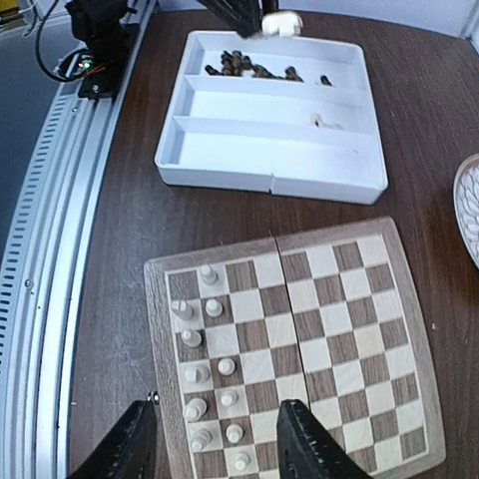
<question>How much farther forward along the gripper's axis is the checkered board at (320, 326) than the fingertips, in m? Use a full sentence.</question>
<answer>To be level with the checkered board at (320, 326), the gripper must still advance 0.19 m.</answer>
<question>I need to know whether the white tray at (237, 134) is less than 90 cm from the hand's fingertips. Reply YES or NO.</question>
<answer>YES</answer>
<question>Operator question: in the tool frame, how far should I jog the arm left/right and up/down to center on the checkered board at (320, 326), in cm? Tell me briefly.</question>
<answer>Move the gripper 11 cm right and 12 cm down.</answer>
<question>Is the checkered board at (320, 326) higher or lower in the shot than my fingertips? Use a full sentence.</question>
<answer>In the shot, the checkered board at (320, 326) appears higher than the fingertips.</answer>
